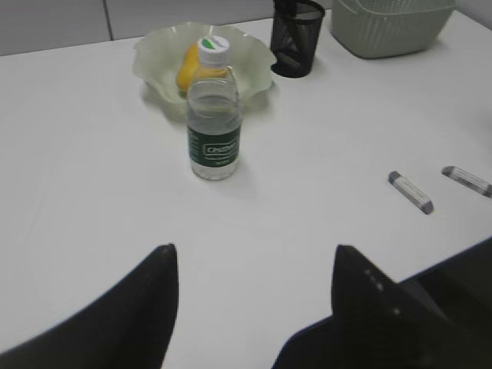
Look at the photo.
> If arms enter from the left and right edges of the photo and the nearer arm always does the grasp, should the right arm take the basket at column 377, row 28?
Yes.
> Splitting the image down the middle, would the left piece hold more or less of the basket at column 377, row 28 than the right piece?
Less.
